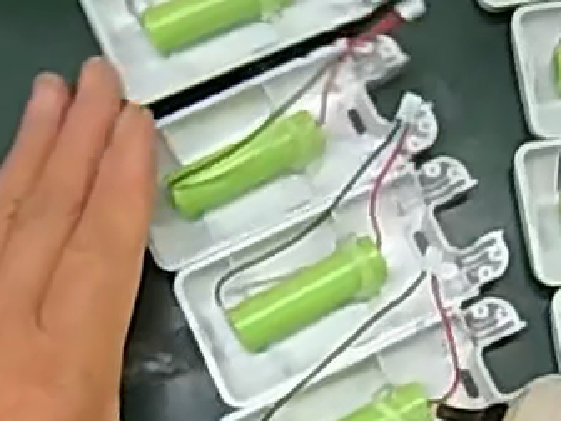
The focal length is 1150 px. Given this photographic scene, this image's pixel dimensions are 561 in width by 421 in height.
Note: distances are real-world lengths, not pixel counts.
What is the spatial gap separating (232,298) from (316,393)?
3.9 centimetres

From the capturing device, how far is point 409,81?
371 millimetres

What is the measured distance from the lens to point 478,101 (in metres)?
0.37

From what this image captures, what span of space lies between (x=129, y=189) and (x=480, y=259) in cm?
10.6

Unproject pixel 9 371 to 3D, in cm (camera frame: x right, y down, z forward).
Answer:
(-7.0, 4.2, 30.9)

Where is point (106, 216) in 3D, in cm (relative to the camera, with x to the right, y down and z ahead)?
(-4.8, 0.2, 32.9)

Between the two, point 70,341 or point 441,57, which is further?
point 441,57

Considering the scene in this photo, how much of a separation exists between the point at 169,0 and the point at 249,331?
10.9cm

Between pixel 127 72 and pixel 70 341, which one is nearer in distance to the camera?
pixel 70 341

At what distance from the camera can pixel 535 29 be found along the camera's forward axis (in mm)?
358

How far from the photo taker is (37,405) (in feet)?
0.99

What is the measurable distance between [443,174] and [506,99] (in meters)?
0.04

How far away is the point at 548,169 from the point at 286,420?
111 millimetres

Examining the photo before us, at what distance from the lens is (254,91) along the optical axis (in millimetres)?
360

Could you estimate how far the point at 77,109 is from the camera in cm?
35.7

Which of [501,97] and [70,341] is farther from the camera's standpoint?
[501,97]

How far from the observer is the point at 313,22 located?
14.79 inches

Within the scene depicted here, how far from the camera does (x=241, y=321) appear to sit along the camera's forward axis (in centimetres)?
34.2

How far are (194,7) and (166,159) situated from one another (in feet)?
0.16

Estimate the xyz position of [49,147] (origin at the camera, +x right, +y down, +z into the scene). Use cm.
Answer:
(-6.9, -1.9, 35.3)

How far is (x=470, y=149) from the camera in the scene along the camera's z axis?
367 mm
